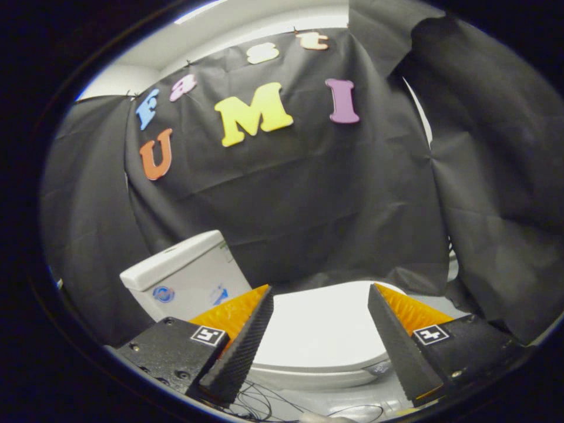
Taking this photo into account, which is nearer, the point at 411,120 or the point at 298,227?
the point at 411,120

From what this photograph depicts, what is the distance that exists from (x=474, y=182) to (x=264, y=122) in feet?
3.284

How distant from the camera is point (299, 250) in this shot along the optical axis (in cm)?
105.0

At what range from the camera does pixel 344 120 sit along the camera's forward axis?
2.677 feet

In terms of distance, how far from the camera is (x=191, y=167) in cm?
100.3

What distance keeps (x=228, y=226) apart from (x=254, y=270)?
1.157ft

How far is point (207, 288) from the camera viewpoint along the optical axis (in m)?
0.426

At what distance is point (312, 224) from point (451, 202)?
708 mm

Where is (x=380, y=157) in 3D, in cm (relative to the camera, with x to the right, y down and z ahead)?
(47.8, -32.0, 81.7)

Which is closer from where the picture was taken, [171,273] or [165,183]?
[171,273]

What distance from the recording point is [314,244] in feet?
3.363

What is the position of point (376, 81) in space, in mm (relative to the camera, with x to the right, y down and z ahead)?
(432, -797, 659)

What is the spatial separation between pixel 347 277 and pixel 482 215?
2.776ft

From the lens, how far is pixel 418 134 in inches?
25.45

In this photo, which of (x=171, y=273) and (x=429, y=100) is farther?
(x=429, y=100)

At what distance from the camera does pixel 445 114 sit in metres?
0.427

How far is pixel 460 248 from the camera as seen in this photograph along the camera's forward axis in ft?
1.738
